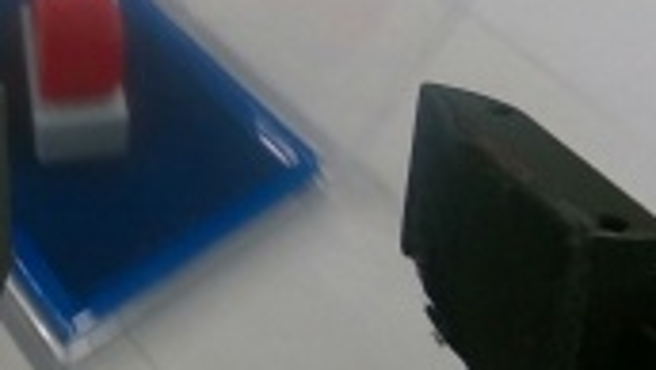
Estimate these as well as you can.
How far is point 307,131 from where the picture was taken in cm?
25.0 cm

Looking at this photo, what's the depth of point 150,303 in cm?
20.5 cm

How far is point 154,154 from me, looking through this camera in cm?
21.4 cm

